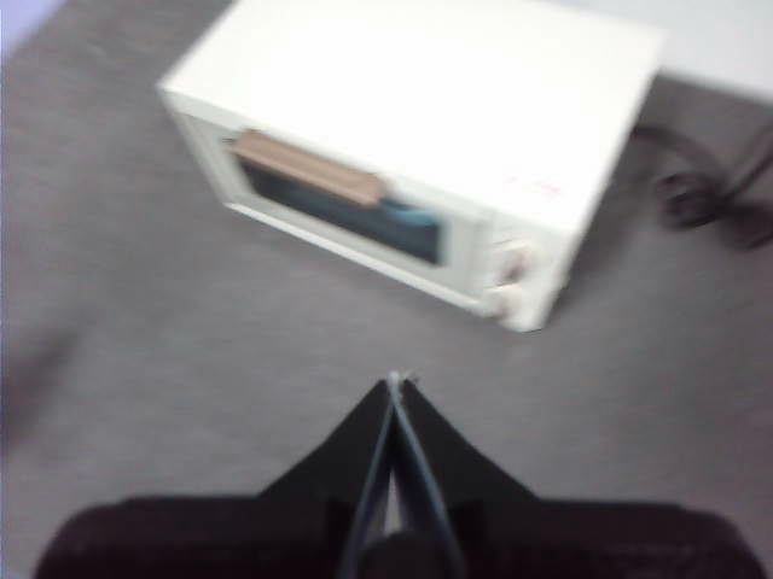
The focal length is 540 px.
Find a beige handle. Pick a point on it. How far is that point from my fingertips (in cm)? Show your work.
Where the fingertips would meet: at (395, 392), depth ≈ 13.4 cm
Beige handle: at (360, 187), depth ≈ 40.2 cm
Forward = object depth - fingertip depth = 40.2 - 13.4 = 26.8 cm
Right of the fingertips ≈ -2.6 cm
Down from the fingertips ≈ -10.0 cm
Distance = √(forward² + right² + down²) = √(26.8² + (-2.6)² + (-10.0)²) = 28.7 cm
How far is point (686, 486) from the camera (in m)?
0.475
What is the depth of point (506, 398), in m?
0.516
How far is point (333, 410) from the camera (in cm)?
52.1
